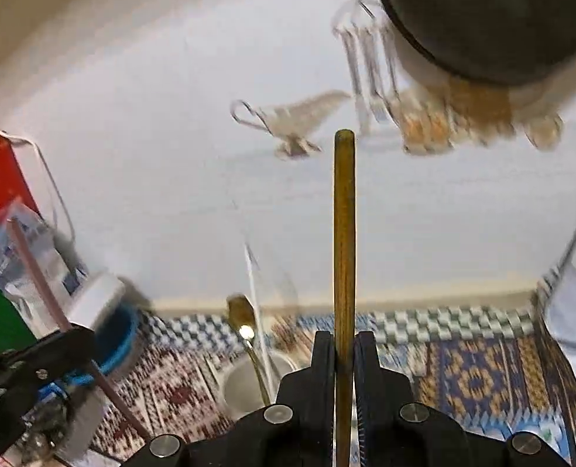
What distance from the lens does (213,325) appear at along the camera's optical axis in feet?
1.841

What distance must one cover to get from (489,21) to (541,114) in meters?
0.141

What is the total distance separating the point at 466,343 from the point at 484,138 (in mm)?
260

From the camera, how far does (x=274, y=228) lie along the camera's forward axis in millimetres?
472

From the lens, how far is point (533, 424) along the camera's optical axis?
28.3 centimetres

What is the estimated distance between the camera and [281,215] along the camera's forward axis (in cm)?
45.9

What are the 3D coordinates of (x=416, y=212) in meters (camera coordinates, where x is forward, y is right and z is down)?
(0.410, 0.152, -0.026)

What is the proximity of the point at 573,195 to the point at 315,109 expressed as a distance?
329 mm

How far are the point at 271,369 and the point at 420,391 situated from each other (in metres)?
0.177

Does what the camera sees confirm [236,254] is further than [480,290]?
Yes

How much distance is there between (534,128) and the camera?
1.040 ft

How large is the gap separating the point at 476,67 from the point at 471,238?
0.219 m

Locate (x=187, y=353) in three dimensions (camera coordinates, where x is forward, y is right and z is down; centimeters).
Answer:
(54.1, -16.4, 18.7)

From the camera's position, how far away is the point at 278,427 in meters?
0.071

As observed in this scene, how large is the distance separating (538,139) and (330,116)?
23.7 cm

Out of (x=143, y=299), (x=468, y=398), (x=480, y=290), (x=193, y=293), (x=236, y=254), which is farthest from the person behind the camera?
(x=143, y=299)

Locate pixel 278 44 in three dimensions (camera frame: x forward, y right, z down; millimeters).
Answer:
(347, -15, -200)

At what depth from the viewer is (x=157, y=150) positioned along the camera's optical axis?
0.451 m

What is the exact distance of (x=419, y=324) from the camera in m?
0.455

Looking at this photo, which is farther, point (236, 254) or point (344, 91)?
point (236, 254)

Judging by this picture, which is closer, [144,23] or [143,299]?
[144,23]

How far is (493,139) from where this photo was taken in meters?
0.339

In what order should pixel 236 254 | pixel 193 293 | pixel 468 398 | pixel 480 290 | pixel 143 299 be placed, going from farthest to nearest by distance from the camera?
pixel 143 299 → pixel 193 293 → pixel 236 254 → pixel 480 290 → pixel 468 398
